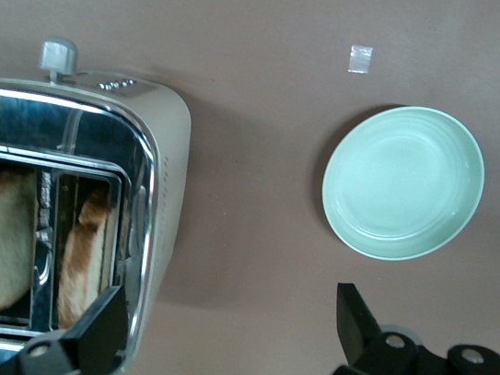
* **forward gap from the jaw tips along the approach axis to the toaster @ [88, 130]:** 8.0 centimeters
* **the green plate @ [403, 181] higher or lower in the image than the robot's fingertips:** higher
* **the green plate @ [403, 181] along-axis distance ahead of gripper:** 28.6 centimeters
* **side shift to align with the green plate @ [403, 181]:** right: 19.6 centimeters
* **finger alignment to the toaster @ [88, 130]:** left: 10.2 centimeters, up: 7.4 centimeters
